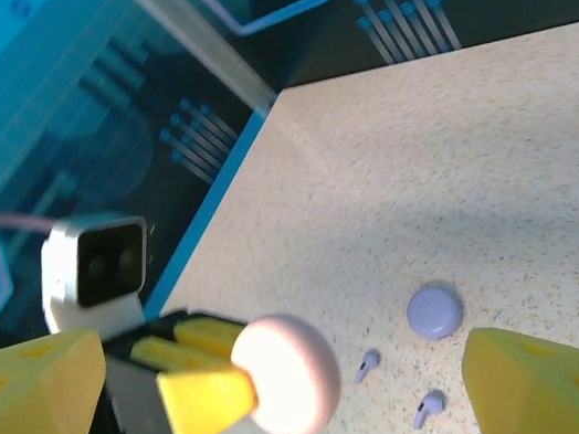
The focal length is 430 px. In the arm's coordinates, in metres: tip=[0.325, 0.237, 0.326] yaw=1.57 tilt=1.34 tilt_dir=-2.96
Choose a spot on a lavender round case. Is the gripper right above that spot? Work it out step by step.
Lavender round case: pixel (434, 310)
Going straight down, the gripper lands: below the picture
Error right in the picture ≈ -0.050 m
Error up in the picture ≈ 0.166 m
Picture right, in the arm's axes = (cos(yaw), sin(yaw)) = (cos(1.57), sin(1.57)) = (0.001, 1.000)
Picture up, in the arm's axes = (-sin(yaw), cos(yaw)) = (-1.000, 0.001)
Move = error right × picture right + error up × picture up = -0.050 × (0.001, 1.000) + 0.166 × (-1.000, 0.001) = (-0.166, -0.050) m
New position = tip + move = (0.325, 0.237) + (-0.166, -0.050) = (0.159, 0.187) m
Distance to move = √((-0.166)² + (-0.050)²) = 0.173 m
Lined up (within 0.02 m)? 0.173 ≥ 0.02, so no
